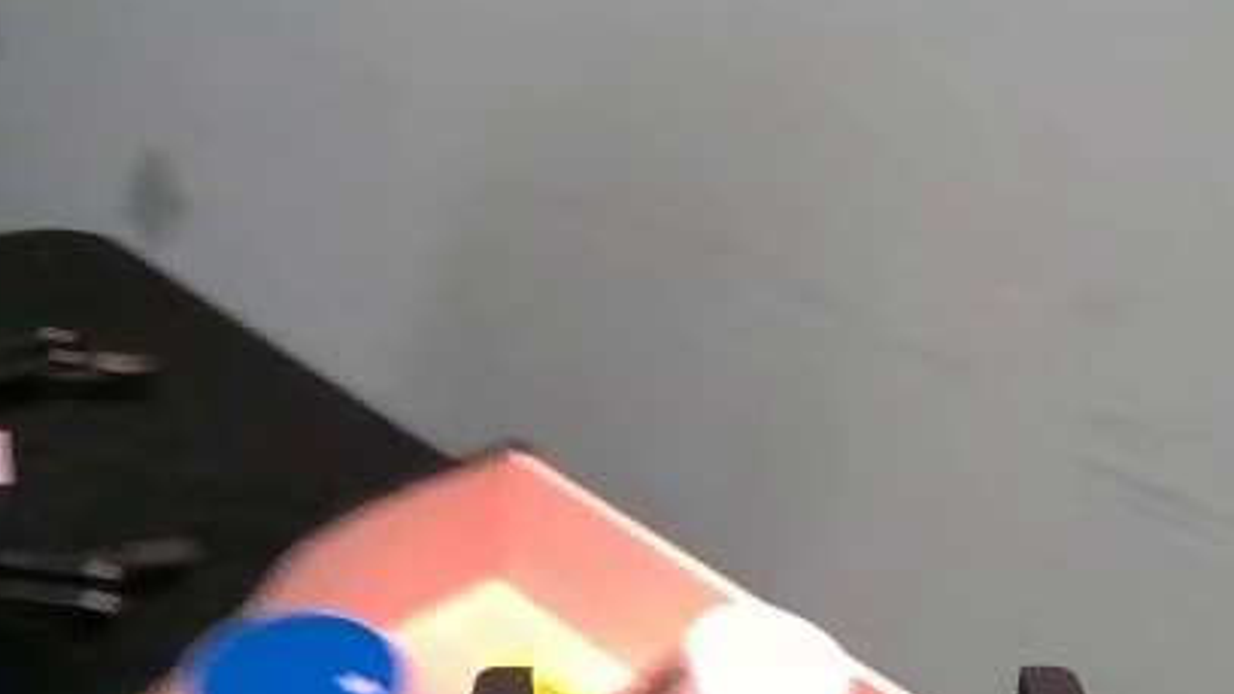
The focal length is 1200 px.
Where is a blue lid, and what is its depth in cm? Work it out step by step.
Pixel: (307, 677)
Opposite edges: (189, 681), (404, 681)
Span in the image = 404 − 189 = 215 px
Actual span ≈ 5.1 cm
Distance = focal length × actual span / span in the image = 1200 × 5.1 / 215 = 28.5 cm
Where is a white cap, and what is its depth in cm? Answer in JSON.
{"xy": [771, 674], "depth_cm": 26.3}
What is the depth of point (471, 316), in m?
0.639
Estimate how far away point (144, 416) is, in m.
0.642
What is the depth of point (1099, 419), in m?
0.450
